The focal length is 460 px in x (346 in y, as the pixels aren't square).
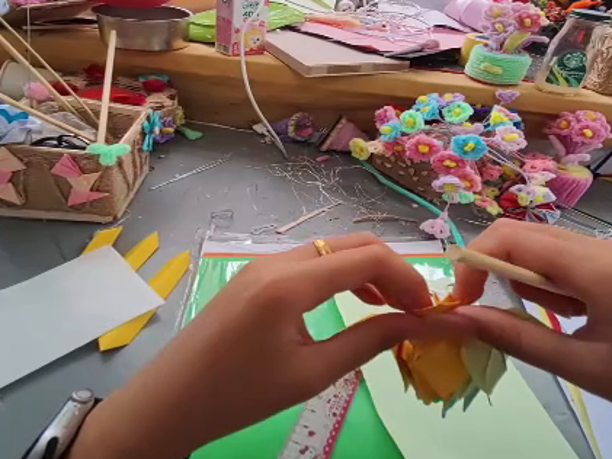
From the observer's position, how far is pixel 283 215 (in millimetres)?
457

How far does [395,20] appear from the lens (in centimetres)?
64.0

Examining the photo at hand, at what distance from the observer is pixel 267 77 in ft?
1.66

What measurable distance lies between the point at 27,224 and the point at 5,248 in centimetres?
2.9

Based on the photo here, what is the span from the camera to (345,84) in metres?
0.49

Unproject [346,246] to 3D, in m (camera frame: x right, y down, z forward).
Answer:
(0.017, 0.008, 0.191)

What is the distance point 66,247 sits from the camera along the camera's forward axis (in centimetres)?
40.4

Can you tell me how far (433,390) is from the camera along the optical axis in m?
0.20

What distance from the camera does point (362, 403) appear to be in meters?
0.32

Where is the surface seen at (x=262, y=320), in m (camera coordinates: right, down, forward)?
(-0.013, 0.037, 0.172)

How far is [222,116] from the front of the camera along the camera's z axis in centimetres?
58.9

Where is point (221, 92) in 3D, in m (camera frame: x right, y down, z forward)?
(-0.110, -0.230, 0.570)

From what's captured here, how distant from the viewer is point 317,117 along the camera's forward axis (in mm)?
571

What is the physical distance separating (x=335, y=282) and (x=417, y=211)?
331 millimetres
